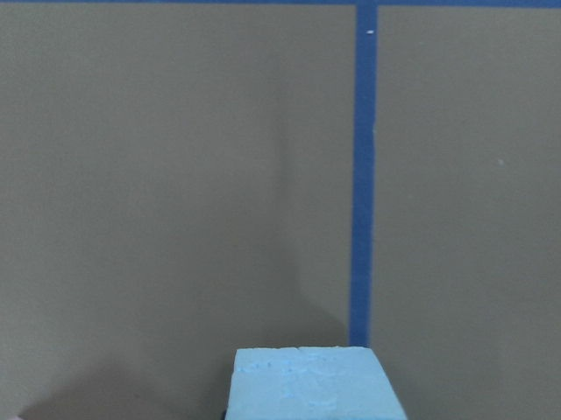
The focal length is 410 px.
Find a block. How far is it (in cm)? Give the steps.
Pixel: (304, 382)
Edge pixels: (231, 383), (389, 383)
Apparent span = 389 - 231 = 158 px
Actual span ≈ 5.7 cm
Depth = focal length * actual span / apparent span = 410 * 5.7 / 158 = 14.8 cm
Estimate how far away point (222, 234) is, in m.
0.191
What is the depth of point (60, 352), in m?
0.194
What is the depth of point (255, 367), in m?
0.155
